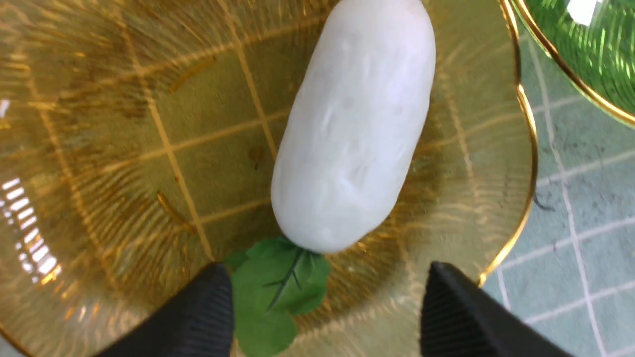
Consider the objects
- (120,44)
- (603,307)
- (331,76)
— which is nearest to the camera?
(331,76)

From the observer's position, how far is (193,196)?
0.222m

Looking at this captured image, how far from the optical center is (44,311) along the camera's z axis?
0.192m

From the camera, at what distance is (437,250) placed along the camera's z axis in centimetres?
22.9

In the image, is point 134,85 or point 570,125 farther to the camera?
point 570,125

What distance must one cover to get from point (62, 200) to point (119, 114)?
48 mm

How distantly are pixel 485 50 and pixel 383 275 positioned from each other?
12.1 cm

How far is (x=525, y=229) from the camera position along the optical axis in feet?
0.812

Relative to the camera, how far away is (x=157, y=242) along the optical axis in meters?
0.221

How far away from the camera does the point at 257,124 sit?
0.730 ft

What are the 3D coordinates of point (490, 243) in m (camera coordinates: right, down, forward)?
(0.084, 0.029, 0.220)

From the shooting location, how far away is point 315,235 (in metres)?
0.189

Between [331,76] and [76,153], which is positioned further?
[76,153]

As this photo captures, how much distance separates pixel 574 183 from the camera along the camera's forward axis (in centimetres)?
24.8

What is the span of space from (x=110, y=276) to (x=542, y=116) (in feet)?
0.773

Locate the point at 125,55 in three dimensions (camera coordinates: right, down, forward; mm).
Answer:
(-90, -60, 208)

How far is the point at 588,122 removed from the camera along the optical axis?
24.5 centimetres

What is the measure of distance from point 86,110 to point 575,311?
0.282m

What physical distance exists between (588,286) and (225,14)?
0.247m

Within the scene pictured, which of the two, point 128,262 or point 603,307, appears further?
point 603,307

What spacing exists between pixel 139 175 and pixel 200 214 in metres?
0.035

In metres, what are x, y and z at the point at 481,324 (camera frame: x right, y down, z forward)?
(0.030, 0.026, 0.084)

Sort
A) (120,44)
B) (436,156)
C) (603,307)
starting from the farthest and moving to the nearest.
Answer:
(603,307) → (436,156) → (120,44)
